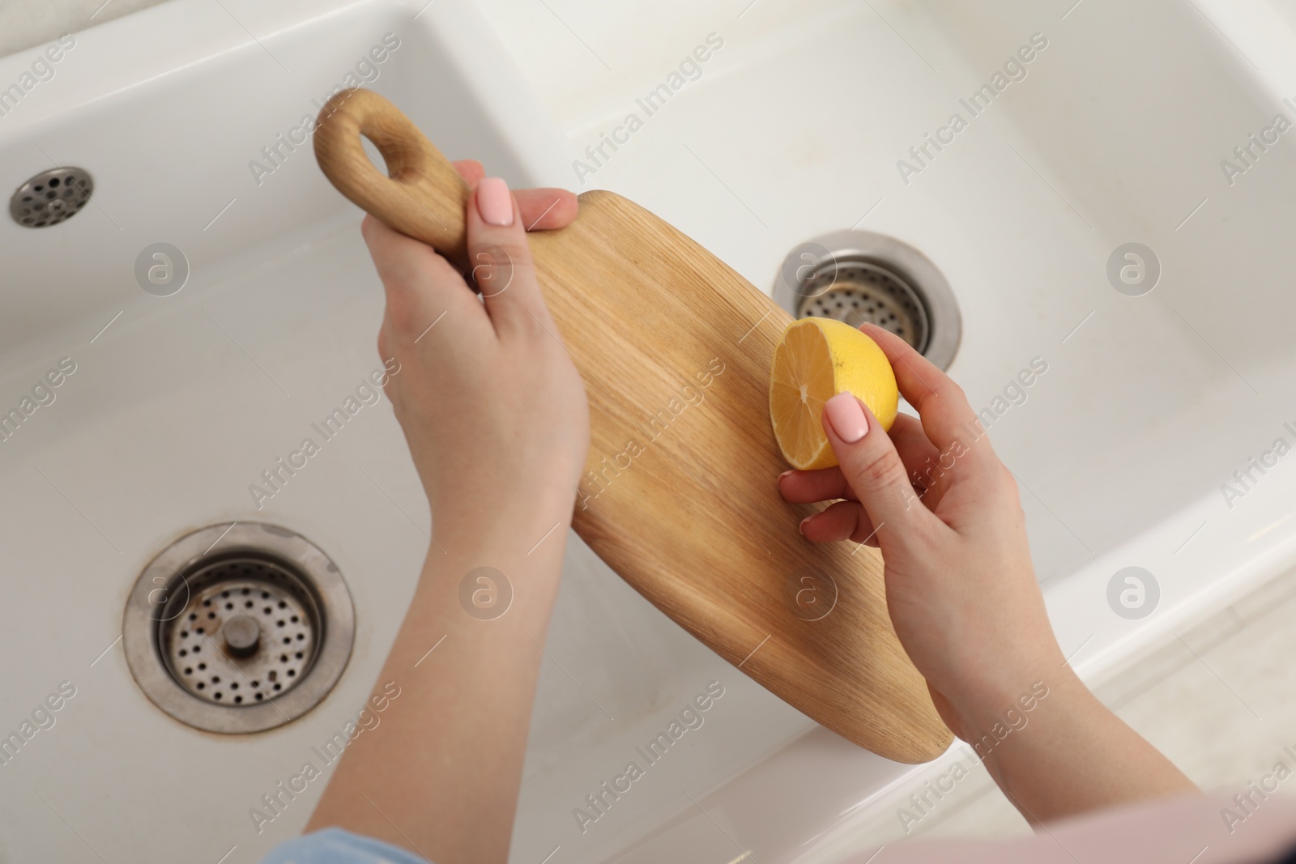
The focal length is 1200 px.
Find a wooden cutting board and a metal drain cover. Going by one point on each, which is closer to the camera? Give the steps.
Wooden cutting board: at (678, 442), depth ≈ 49.9 cm
Metal drain cover: at (237, 627), depth ≈ 55.6 cm
Compare the depths: 49.9 < 55.6
Closer: wooden cutting board
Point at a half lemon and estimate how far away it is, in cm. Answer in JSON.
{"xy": [820, 380], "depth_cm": 47.3}
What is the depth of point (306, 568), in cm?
58.6
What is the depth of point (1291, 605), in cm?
67.6
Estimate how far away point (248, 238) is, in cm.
61.8
